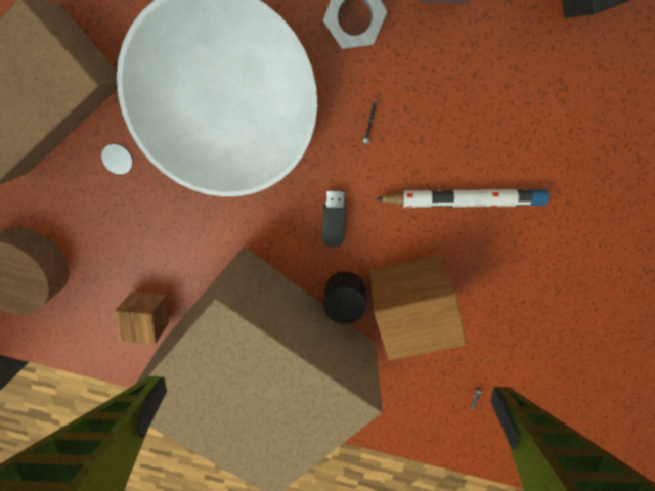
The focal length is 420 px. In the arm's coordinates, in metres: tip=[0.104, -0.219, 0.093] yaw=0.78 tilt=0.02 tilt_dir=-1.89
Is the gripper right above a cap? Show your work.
Cap: pixel (345, 298)
Going straight down, the gripper lands at: (338, 195)
Offset right in the picture ≈ 0.007 m
Offset up in the picture ≈ -0.074 m
Picture right, in the arm's axes = (cos(yaw), sin(yaw)) = (cos(0.78), sin(0.78)) = (0.711, 0.703)
Picture up, in the arm's axes = (-sin(yaw), cos(yaw)) = (-0.703, 0.711)
Move = offset right × picture right + offset up × picture up = 0.007 × (0.711, 0.703) + (-0.074) × (-0.703, 0.711) = (0.057, -0.048) m
Goal = tip + move = (0.104, -0.219) + (0.057, -0.048) = (0.161, -0.267) m
Distance to move = √(0.057² + (-0.048)²) = 0.075 m
Lined up (within 0.02 m)? 0.075 ≥ 0.02, so no
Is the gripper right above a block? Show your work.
Block: pixel (416, 307)
Going straight down, the gripper lands at: (338, 195)
Offset right in the picture ≈ 0.053 m
Offset up in the picture ≈ -0.057 m
Picture right, in the arm's axes = (cos(yaw), sin(yaw)) = (cos(0.78), sin(0.78)) = (0.711, 0.703)
Picture up, in the arm's axes = (-sin(yaw), cos(yaw)) = (-0.703, 0.711)
Move = offset right × picture right + offset up × picture up = 0.053 × (0.711, 0.703) + (-0.057) × (-0.703, 0.711) = (0.078, -0.003) m
Goal = tip + move = (0.104, -0.219) + (0.078, -0.003) = (0.182, -0.222) m
Distance to move = √(0.078² + (-0.003)²) = 0.078 m
Lined up (within 0.02 m)? 0.078 ≥ 0.02, so no
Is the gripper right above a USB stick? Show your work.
USB stick: pixel (334, 219)
Going straight down, the gripper lands at: (338, 195)
Offset right in the picture ≈ -0.003 m
Offset up in the picture ≈ -0.018 m
Picture right, in the arm's axes = (cos(yaw), sin(yaw)) = (cos(0.78), sin(0.78)) = (0.711, 0.703)
Picture up, in the arm's axes = (-sin(yaw), cos(yaw)) = (-0.703, 0.711)
Move = offset right × picture right + offset up × picture up = -0.003 × (0.711, 0.703) + (-0.018) × (-0.703, 0.711) = (0.011, -0.015) m
Goal = tip + move = (0.104, -0.219) + (0.011, -0.015) = (0.115, -0.234) m
Distance to move = √(0.011² + (-0.015)²) = 0.019 m
Lined up (within 0.02 m)? 0.019 < 0.02, so yes
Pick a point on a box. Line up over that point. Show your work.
Box: pixel (263, 376)
Going straight down, the gripper lands at: (338, 195)
Offset right in the picture ≈ -0.046 m
Offset up in the picture ≈ -0.106 m
Picture right, in the arm's axes = (cos(yaw), sin(yaw)) = (cos(0.78), sin(0.78)) = (0.711, 0.703)
Picture up, in the arm's axes = (-sin(yaw), cos(yaw)) = (-0.703, 0.711)
Move = offset right × picture right + offset up × picture up = -0.046 × (0.711, 0.703) + (-0.106) × (-0.703, 0.711) = (0.042, -0.108) m
Goal = tip + move = (0.104, -0.219) + (0.042, -0.108) = (0.146, -0.327) m
Distance to move = √(0.042² + (-0.108)²) = 0.116 m
Lined up before moving (within 0.02 m)? 0.116 ≥ 0.02, so no
